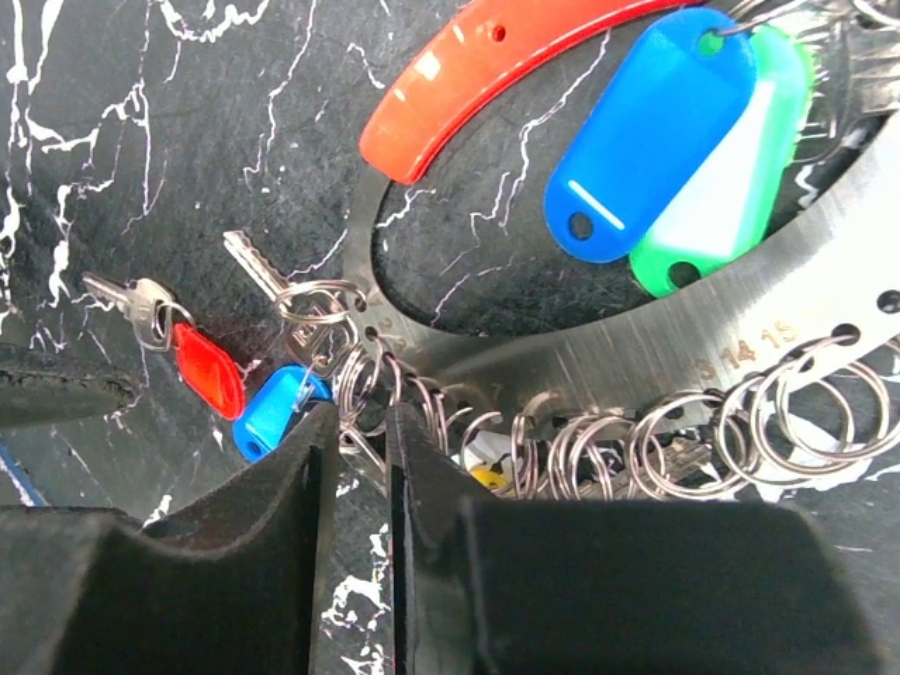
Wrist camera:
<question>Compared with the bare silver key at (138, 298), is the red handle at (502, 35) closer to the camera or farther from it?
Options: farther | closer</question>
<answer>closer</answer>
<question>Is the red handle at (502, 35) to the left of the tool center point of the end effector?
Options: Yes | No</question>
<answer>No</answer>
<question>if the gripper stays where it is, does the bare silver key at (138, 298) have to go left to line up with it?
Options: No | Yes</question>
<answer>No</answer>
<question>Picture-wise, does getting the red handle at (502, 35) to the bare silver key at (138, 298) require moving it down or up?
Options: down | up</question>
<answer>down</answer>
